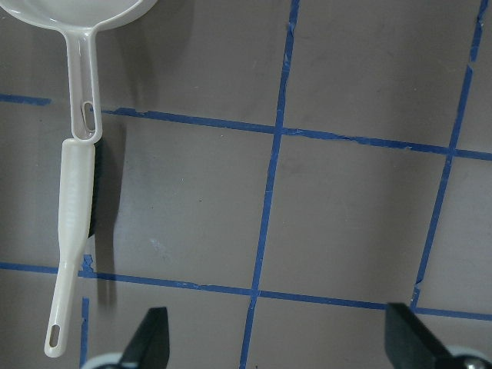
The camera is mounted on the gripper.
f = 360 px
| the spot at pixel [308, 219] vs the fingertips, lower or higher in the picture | higher |
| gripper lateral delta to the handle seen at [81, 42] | left by 19 centimetres |
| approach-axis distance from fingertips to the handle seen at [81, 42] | 24 centimetres |
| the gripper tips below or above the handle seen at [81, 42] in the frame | below |
